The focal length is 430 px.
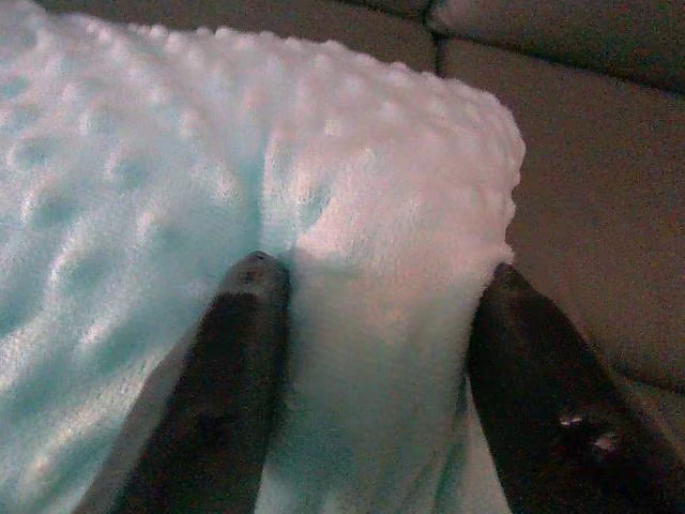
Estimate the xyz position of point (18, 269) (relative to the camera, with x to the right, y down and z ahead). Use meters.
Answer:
(-0.066, 0.003, 0.088)

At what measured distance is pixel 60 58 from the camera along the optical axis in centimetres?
13.0

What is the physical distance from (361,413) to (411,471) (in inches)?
0.68

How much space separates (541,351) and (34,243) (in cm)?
10.0

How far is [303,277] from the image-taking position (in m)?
0.091

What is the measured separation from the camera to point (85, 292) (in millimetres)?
88

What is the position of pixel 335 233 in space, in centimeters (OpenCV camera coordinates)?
(-0.1, -0.4, 9.2)

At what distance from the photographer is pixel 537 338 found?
0.226 ft

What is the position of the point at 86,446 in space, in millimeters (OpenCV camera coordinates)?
(-48, 37, 81)

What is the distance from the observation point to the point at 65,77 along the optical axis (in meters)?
0.122

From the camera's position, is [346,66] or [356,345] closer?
[356,345]

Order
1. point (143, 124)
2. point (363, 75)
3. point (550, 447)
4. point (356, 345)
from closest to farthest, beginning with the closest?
1. point (550, 447)
2. point (356, 345)
3. point (143, 124)
4. point (363, 75)

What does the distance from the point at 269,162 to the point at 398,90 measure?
0.061m

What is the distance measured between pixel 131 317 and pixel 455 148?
3.60 inches

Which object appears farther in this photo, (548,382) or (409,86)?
(409,86)

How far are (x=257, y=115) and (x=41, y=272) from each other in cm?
6.4

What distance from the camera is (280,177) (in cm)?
10.5

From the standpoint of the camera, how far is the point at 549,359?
0.065 meters

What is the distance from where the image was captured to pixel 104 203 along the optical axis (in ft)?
0.313

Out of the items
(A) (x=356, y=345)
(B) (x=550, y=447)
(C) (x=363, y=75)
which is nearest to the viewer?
(B) (x=550, y=447)

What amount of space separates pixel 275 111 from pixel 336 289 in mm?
60

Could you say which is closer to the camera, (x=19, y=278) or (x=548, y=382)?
(x=548, y=382)

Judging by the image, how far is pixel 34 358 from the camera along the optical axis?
0.083 meters
